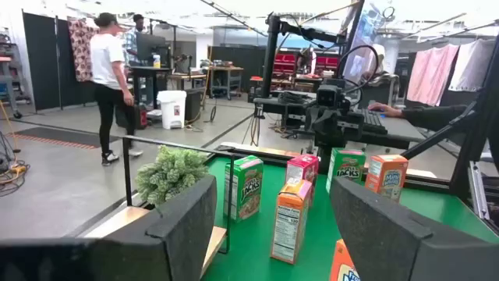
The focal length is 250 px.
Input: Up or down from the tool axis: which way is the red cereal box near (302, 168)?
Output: down
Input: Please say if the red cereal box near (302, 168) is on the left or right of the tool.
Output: right
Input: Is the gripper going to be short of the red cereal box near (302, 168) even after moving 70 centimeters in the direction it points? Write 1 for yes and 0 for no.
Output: 0
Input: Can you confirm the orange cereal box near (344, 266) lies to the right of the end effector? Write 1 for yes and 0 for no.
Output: 1
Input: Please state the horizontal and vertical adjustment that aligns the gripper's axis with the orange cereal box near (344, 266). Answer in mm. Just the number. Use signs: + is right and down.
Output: (95, 175)
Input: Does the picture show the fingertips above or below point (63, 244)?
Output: above
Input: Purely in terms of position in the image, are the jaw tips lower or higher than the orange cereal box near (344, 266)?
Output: higher
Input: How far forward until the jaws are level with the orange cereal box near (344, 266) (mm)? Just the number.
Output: 125
